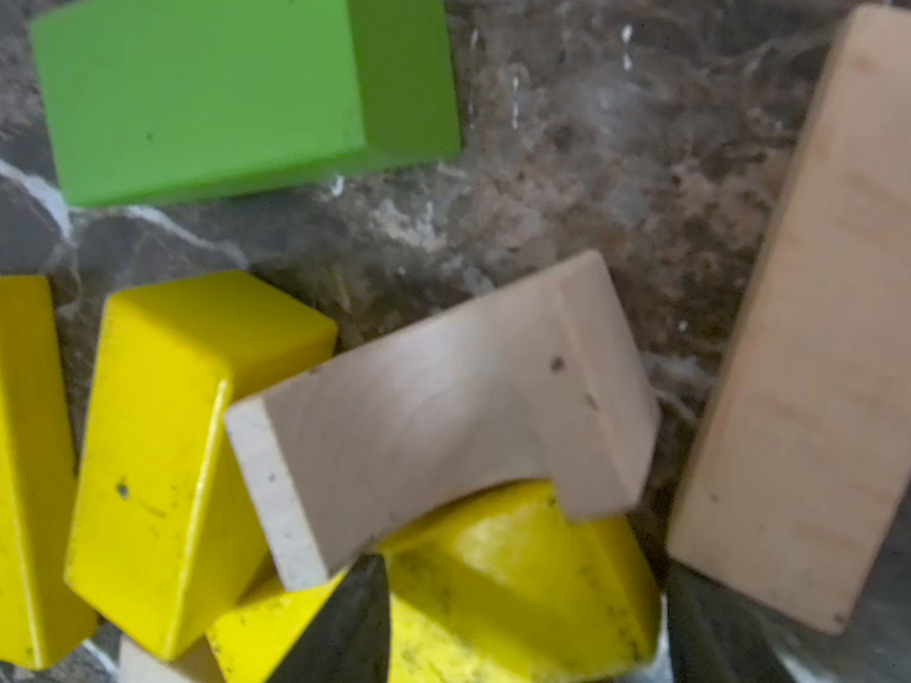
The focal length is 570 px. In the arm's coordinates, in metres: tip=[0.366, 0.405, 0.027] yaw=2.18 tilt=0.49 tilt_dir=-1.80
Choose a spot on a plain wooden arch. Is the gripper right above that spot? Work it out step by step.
Plain wooden arch: pixel (438, 406)
Spot straight below the gripper: (529, 580)
Gap right in the picture ≈ -0.016 m
Gap up in the picture ≈ 0.027 m
Picture right, in the arm's axes = (cos(yaw), sin(yaw)) = (cos(2.18), sin(2.18)) = (-0.572, 0.820)
Picture up, in the arm's axes = (-sin(yaw), cos(yaw)) = (-0.820, -0.572)
Move = gap right · picture right + gap up · picture up = -0.016 · (-0.572, 0.820) + 0.027 · (-0.820, -0.572) = (-0.013, -0.029) m
Goal = tip + move = (0.366, 0.405) + (-0.013, -0.029) = (0.353, 0.376) m
Distance to move = √((-0.013)² + (-0.029)²) = 0.032 m
Lined up (within 0.02 m)? 0.032 ≥ 0.02, so no
